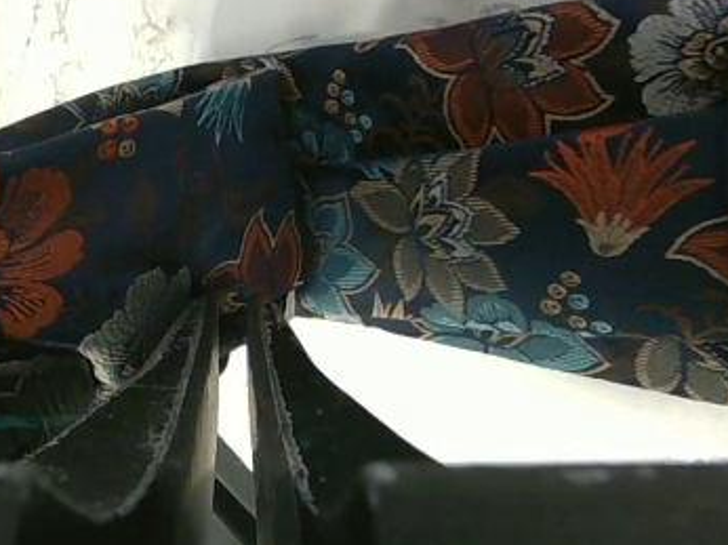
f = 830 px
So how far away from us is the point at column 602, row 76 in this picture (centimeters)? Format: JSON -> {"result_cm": 11.9}
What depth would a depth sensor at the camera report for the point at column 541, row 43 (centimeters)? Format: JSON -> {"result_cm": 12.2}
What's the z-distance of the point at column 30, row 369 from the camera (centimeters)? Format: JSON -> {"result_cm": 11.3}
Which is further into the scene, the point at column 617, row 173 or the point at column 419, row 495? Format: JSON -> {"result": "point at column 617, row 173"}
